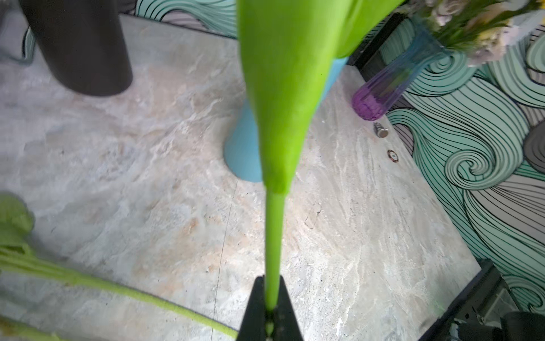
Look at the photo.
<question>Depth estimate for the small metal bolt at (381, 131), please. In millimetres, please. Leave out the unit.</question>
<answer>580</answer>
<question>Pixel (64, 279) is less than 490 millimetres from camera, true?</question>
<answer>Yes.</answer>
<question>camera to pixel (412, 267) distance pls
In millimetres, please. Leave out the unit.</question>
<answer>411</answer>
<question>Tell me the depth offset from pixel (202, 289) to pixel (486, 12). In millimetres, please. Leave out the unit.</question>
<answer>107</answer>
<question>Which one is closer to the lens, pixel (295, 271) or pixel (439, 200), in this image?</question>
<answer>pixel (295, 271)</answer>
